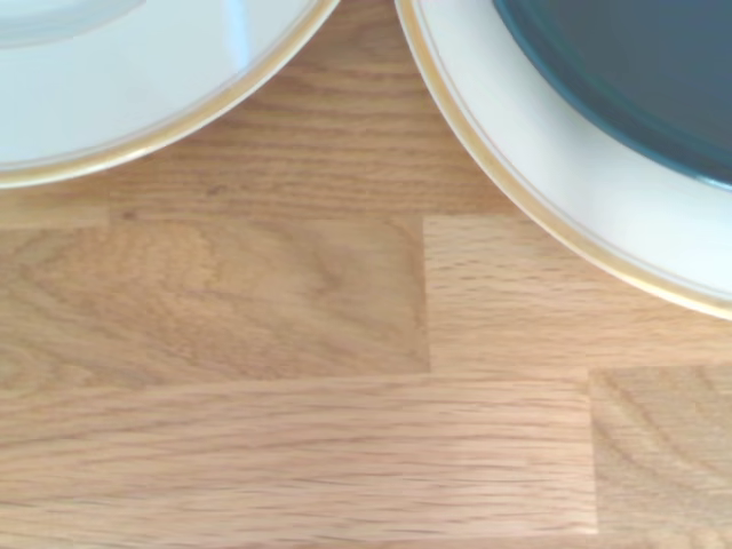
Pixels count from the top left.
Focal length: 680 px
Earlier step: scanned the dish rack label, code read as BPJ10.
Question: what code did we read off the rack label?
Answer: BPJ10

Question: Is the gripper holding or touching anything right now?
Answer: Nothing visible; no gripper in view

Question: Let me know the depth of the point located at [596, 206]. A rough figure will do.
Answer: 8 inches

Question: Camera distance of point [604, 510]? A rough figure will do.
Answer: 9 inches

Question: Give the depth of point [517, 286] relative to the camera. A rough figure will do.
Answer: 9 inches

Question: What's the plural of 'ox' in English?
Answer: The plural of 'ox' is 'oxen'.

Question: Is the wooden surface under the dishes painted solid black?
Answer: No, it's light brown wood with visible grain.

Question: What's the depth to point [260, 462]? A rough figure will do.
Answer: 9 inches

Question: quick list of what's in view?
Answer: Two gold-rimmed white plates, a dark round dish, wooden surface

